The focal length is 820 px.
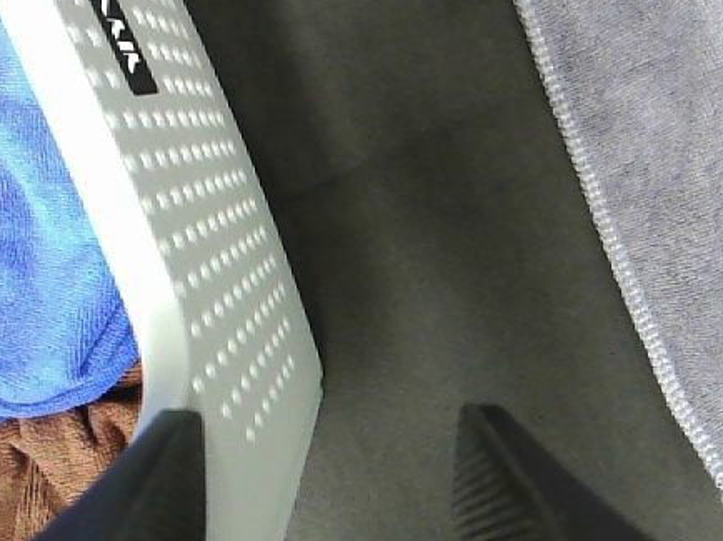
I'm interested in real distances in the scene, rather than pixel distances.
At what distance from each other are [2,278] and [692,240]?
23.8 centimetres

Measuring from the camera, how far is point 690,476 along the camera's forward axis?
1.045 ft

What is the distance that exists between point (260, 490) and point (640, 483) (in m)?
0.182

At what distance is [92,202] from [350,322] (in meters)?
0.173

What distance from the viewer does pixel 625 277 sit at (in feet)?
1.001

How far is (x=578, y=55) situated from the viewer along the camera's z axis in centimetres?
29.2

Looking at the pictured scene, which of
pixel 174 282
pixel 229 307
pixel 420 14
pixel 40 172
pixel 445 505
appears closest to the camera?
pixel 174 282

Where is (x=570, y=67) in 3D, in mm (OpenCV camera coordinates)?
(74, -72, 293)

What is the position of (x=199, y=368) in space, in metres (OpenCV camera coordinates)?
(-0.033, 0.020, 0.165)

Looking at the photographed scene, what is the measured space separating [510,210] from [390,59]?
71mm

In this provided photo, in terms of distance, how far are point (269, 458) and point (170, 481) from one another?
11.4 centimetres

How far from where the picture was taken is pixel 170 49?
0.239m

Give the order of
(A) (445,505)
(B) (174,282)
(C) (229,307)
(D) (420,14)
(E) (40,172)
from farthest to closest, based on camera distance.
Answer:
(A) (445,505)
(D) (420,14)
(E) (40,172)
(C) (229,307)
(B) (174,282)

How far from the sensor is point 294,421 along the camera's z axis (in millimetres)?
250

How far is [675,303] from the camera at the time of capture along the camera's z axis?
306 mm

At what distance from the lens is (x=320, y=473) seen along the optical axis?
0.332 m

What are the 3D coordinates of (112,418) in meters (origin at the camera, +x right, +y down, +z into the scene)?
(-0.083, 0.049, 0.273)

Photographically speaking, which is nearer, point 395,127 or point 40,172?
point 40,172

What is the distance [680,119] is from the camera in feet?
0.962

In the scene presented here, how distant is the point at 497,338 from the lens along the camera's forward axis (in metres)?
0.315

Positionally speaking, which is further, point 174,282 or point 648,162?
point 648,162

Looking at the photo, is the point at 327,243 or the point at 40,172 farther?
the point at 327,243

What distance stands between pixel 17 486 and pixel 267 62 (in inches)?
6.79
